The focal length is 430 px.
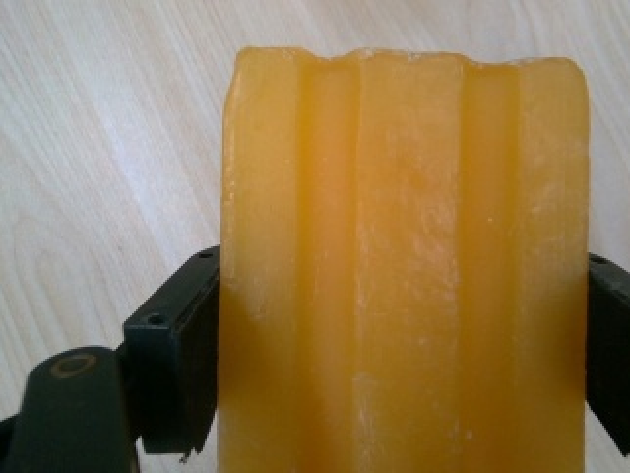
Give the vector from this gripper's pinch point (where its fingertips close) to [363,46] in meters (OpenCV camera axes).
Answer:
(-0.001, -0.074, 0.039)

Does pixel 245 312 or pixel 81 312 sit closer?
pixel 245 312

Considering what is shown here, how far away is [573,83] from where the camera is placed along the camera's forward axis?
72 millimetres

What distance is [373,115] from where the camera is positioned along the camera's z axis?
0.074 m

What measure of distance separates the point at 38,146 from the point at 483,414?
0.159 m

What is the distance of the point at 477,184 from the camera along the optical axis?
0.073 m

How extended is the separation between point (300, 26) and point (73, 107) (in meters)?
0.083

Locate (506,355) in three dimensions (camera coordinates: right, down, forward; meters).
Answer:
(0.034, 0.021, 0.073)

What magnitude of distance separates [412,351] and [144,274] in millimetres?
106

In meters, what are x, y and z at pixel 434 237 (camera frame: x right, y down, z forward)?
(0.021, 0.000, 0.073)

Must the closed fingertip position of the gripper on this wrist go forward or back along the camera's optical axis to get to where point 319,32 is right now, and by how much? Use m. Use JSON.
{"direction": "forward", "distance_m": 0.040}

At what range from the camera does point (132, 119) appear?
15.2 cm

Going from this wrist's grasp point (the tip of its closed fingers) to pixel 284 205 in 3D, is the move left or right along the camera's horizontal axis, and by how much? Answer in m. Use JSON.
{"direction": "left", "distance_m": 0.024}

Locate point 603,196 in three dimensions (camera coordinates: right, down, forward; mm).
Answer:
(103, -14, 144)

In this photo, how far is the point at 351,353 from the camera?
75 mm

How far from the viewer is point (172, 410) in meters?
0.070

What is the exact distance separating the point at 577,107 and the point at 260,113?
0.185ft

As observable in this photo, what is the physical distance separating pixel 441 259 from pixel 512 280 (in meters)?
0.013

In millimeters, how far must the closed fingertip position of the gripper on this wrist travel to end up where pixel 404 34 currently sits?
89

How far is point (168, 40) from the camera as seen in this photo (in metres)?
0.153

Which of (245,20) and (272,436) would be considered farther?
(245,20)

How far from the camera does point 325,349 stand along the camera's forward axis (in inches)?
2.98

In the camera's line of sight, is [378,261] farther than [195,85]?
No

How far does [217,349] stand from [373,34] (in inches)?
4.82

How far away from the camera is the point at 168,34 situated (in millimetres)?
153
